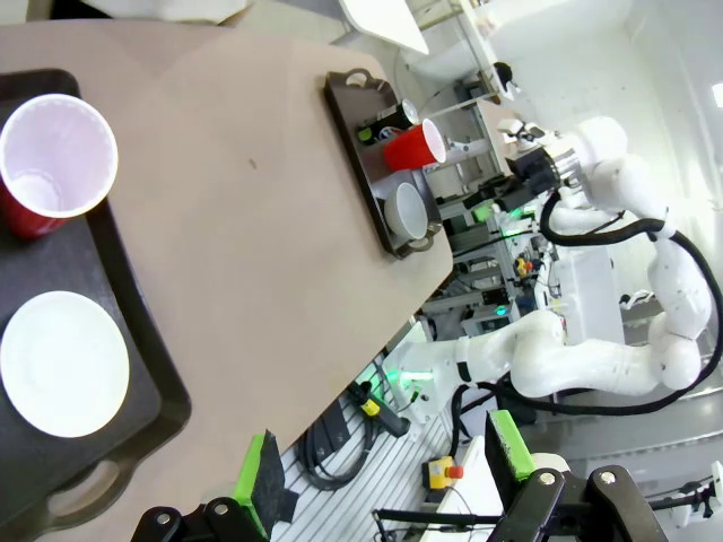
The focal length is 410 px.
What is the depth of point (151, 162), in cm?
43.6
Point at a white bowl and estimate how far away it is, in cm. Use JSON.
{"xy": [404, 211], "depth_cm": 86.1}
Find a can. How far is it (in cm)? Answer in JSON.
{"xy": [398, 117], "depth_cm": 76.3}
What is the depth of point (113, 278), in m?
0.360
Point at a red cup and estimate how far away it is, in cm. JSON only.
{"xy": [418, 147], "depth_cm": 80.2}
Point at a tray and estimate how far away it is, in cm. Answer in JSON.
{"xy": [355, 95], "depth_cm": 79.9}
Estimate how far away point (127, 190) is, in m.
0.401
